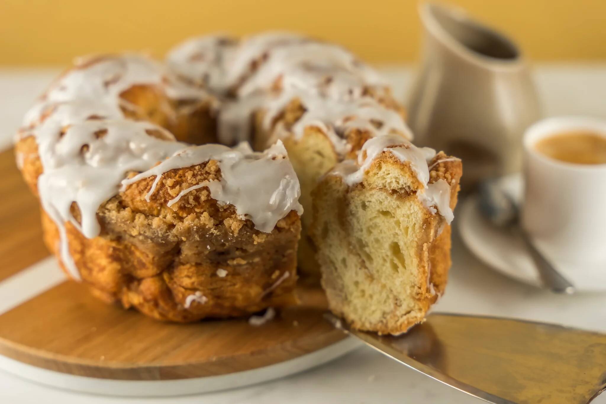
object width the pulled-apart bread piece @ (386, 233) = 6.8cm
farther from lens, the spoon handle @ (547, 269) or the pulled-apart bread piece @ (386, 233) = the spoon handle
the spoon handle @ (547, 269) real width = 1.0cm
